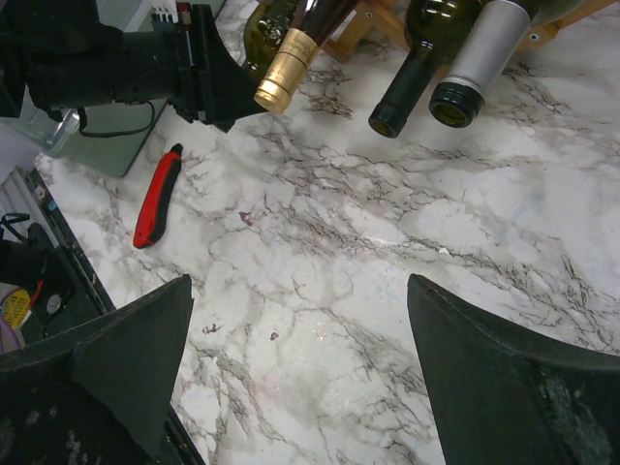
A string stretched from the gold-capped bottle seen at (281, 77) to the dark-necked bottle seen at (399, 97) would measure 3.8 in.
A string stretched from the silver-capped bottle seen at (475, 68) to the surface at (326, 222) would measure 8.9 in.
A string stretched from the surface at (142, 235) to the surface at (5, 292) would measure 12.9 in.
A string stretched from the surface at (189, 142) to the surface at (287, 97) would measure 11.5 in.
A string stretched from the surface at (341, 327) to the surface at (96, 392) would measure 11.5 in.
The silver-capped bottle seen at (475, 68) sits 8.2 in from the camera.
